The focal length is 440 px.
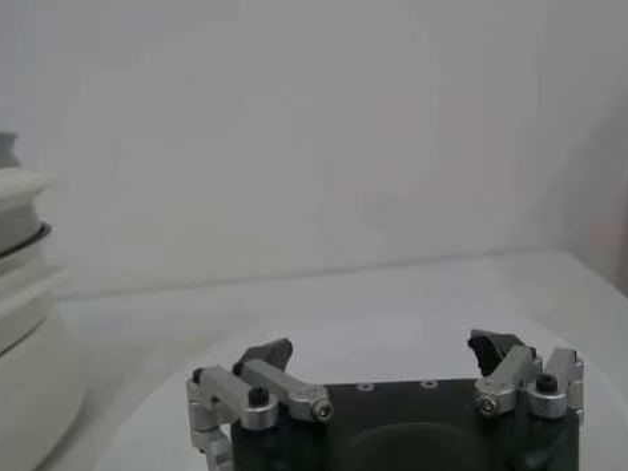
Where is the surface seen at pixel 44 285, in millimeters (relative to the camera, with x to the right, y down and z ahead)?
(-165, 31, 286)

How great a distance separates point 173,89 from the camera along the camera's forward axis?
567mm

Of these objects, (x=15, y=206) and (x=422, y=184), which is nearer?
(x=15, y=206)

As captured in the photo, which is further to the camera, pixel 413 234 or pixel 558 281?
pixel 413 234

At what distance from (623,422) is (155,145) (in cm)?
57.3

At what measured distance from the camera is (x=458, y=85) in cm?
51.0

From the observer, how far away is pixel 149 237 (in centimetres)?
63.7

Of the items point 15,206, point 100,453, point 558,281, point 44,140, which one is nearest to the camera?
point 15,206

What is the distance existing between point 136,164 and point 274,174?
0.608 ft

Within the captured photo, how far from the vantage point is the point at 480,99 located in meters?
0.510

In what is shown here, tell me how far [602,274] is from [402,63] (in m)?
0.382

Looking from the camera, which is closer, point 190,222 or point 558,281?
point 558,281

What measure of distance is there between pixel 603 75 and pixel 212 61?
0.465 metres

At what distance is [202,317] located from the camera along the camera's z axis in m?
0.535

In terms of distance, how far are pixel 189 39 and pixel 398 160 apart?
29.2 cm

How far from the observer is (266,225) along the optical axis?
60.7 cm

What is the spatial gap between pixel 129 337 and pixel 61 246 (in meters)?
0.223

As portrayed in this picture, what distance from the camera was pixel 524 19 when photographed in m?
0.475

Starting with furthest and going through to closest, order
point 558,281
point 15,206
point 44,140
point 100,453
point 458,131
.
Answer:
point 44,140, point 458,131, point 558,281, point 100,453, point 15,206

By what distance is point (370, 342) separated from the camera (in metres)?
0.378

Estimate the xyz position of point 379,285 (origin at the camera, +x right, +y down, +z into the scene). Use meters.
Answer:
(0.083, 0.062, 0.542)

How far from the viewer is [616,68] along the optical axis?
18.62 inches

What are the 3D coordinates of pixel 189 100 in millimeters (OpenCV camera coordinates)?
(-154, -169, 568)
